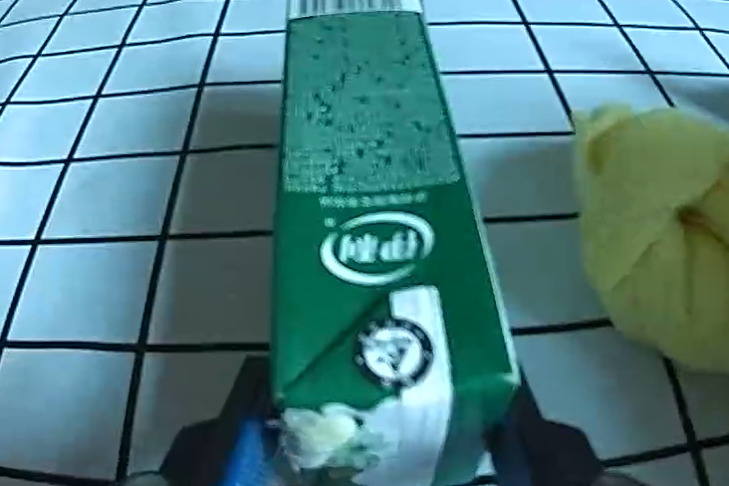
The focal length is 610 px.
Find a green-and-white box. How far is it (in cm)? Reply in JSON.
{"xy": [394, 370], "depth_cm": 9.0}
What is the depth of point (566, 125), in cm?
20.5
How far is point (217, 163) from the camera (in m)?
0.195
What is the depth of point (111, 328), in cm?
15.2
